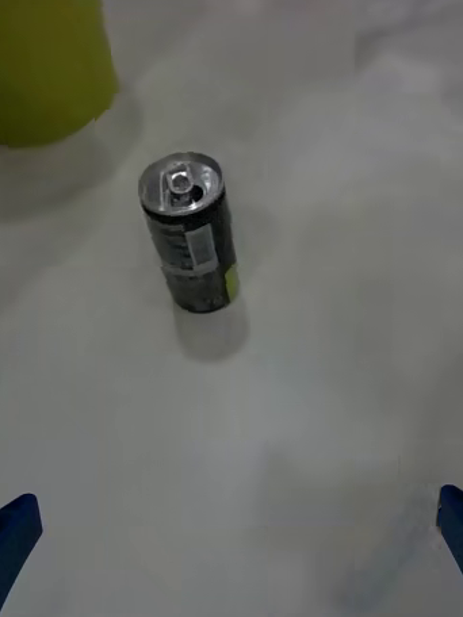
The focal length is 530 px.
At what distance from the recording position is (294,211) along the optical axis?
1.454ft

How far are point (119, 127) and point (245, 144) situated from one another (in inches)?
4.96

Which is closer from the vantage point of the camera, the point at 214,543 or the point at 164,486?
the point at 214,543

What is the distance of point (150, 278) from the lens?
16.43 inches

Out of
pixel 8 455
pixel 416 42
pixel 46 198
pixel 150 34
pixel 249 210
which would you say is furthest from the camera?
pixel 150 34

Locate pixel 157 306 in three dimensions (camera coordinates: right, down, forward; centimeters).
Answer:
(-5.5, -0.1, 40.1)

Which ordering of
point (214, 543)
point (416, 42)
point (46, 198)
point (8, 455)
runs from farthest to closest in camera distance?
point (416, 42) → point (46, 198) → point (8, 455) → point (214, 543)

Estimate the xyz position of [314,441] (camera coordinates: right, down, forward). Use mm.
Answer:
(53, 84, 329)

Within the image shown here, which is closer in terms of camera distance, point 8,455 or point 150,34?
point 8,455

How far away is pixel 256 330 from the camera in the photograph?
1.247 feet

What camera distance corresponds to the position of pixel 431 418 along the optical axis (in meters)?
0.330

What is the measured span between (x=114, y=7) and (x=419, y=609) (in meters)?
0.688

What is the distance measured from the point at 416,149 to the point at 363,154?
4.6cm

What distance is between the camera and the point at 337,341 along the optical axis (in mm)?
369

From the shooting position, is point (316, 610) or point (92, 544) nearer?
point (316, 610)

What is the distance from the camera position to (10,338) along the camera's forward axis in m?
0.397

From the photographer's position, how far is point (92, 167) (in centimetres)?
49.9

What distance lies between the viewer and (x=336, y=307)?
15.17 inches

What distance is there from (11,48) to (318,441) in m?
0.390

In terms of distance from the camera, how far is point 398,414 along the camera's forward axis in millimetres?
334

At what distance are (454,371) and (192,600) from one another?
0.218 meters

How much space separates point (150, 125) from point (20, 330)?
9.51 inches

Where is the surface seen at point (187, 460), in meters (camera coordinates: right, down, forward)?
(-0.028, 0.096, 0.330)
